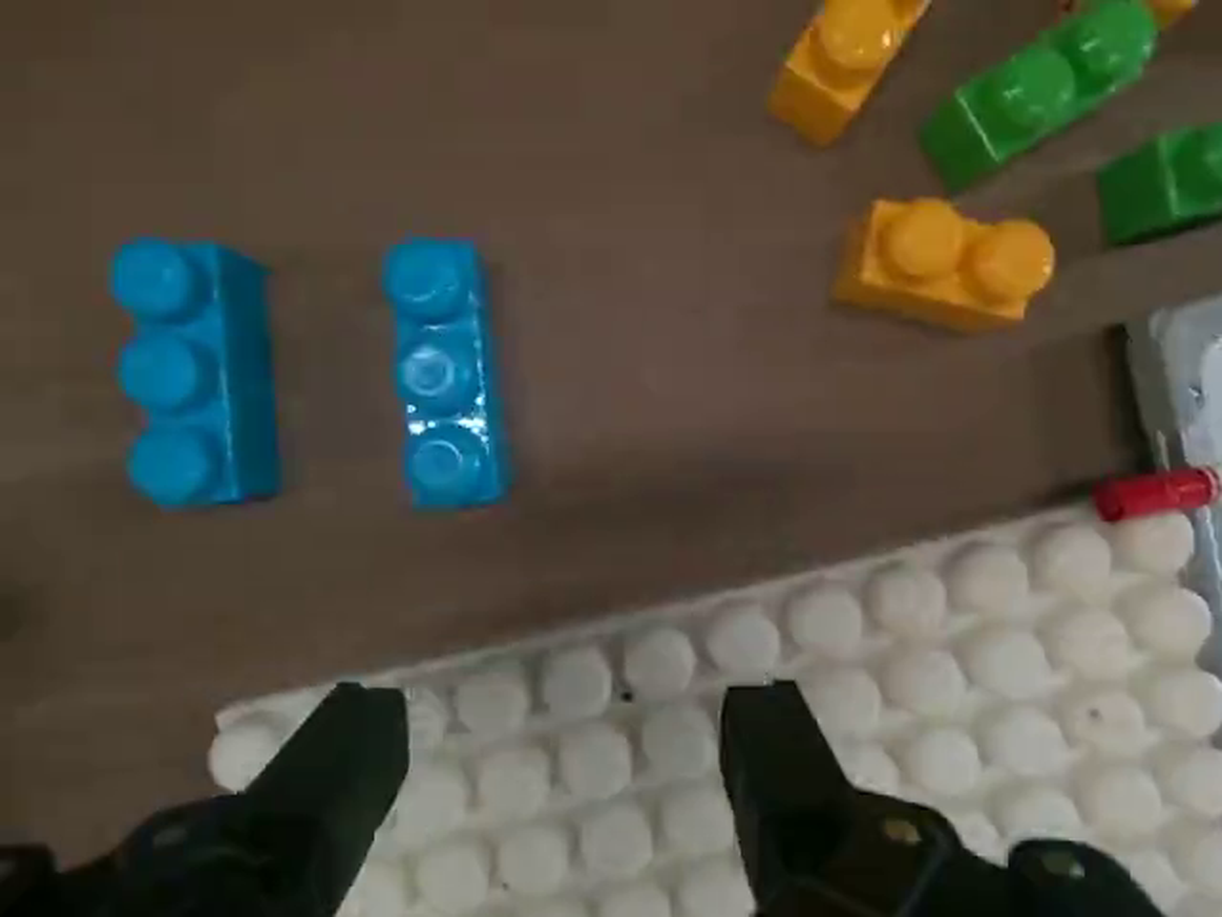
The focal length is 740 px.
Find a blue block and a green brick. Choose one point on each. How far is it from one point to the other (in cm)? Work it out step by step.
Blue block: at (197, 358), depth ≈ 25.3 cm
Green brick: at (1096, 52), depth ≈ 24.6 cm
Difference in the image plane ≈ 32.3 cm
Depth difference = 25.3 - 24.6 = 0.7 cm
Distance = √(difference in the image plane² + depth difference²) = √(32.3² + 0.7²) = 32.3 cm
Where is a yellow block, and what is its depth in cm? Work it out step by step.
Pixel: (923, 262)
Edge pixels: (851, 242), (1042, 287)
Apparent size = √((1042 - 851)² + (287 - 242)²) = 196 px
Actual size ≈ 6.7 cm
Depth = focal length × actual size / apparent size = 740 × 6.7 / 196 = 25.3 cm
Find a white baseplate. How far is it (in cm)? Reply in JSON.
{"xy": [999, 677], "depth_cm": 27.2}
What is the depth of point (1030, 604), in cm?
27.5
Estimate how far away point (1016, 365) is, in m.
0.303
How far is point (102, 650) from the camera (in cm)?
30.6
